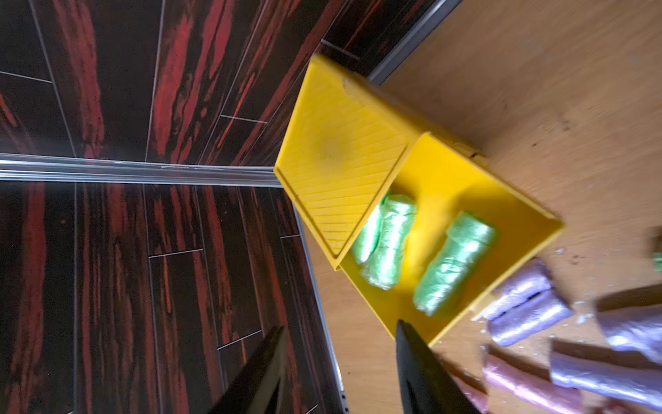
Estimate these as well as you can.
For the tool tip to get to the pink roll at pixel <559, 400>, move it 279 millimeters right, 245 millimeters down and 97 millimeters forward.
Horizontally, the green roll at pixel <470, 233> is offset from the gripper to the right.
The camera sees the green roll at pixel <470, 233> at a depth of 217 millimeters.
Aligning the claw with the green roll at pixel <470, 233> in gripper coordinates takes 124 millimeters right and 31 millimeters down.
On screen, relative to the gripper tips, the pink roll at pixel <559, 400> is lower.
